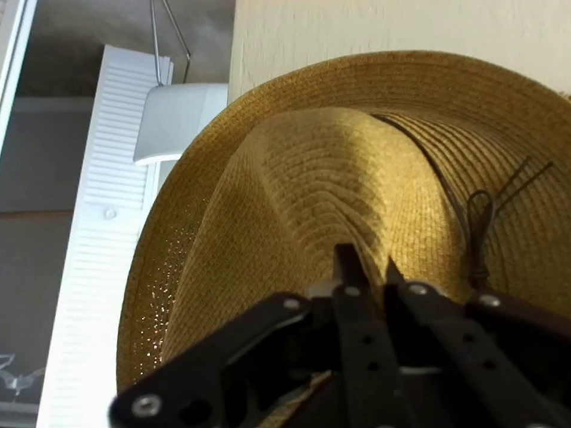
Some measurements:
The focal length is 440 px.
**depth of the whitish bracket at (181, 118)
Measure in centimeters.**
149.5

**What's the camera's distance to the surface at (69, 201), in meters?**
2.061

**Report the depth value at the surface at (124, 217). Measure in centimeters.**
192.4

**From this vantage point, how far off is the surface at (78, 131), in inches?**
86.1

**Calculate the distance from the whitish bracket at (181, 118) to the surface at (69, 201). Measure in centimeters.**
91.2

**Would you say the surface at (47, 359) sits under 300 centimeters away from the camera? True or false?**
true

